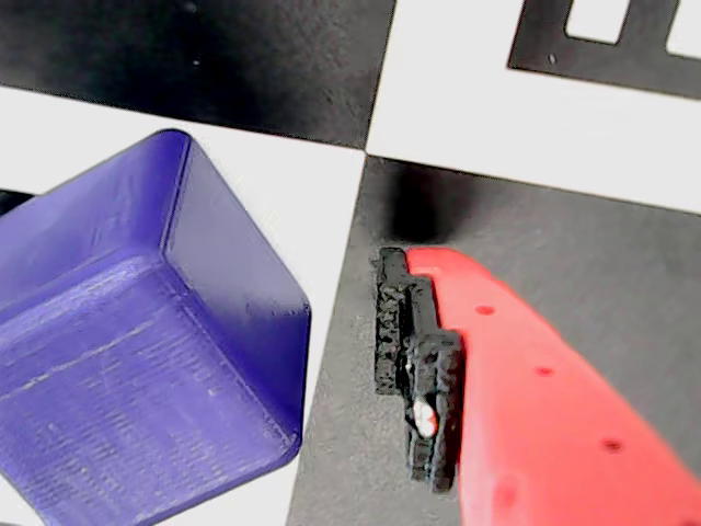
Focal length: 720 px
Of the spot at pixel <257, 422> and the spot at pixel <254, 185>, the camera is farther from the spot at pixel <254, 185>.
The cube located at <144, 350> has a depth from the camera of 74 mm.
Going straight from the spot at pixel <137, 427> to the cube located at <144, 350> covers 10 mm.
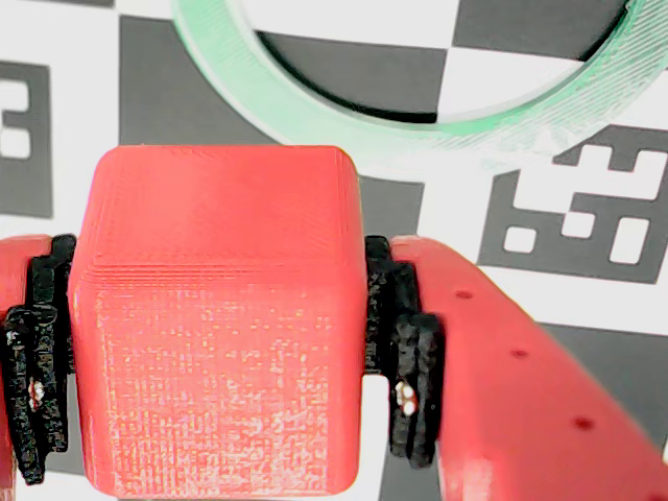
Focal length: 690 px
The spot at pixel <21, 177> has a depth from the camera of 234 mm.
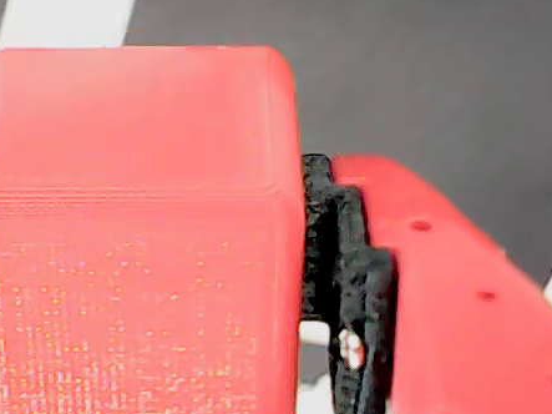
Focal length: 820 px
The checkered marker-printed table located at <428, 23> has a depth from the camera of 107 mm.
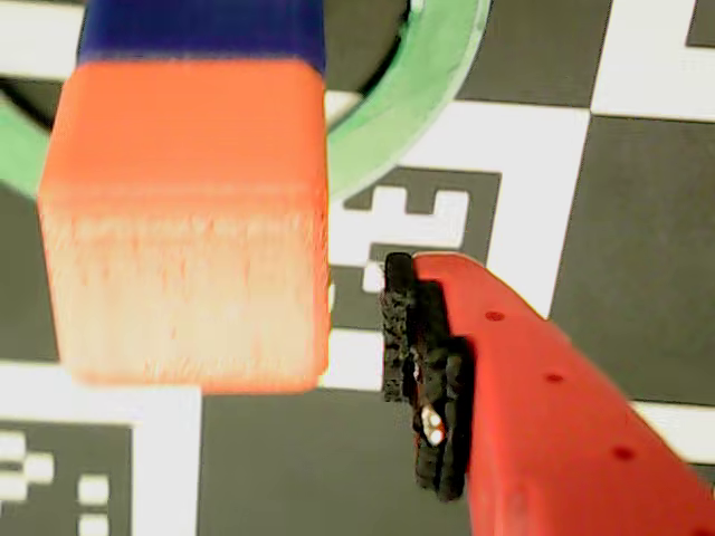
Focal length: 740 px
The spot at pixel <394, 515> has a depth from the camera of 111 mm.
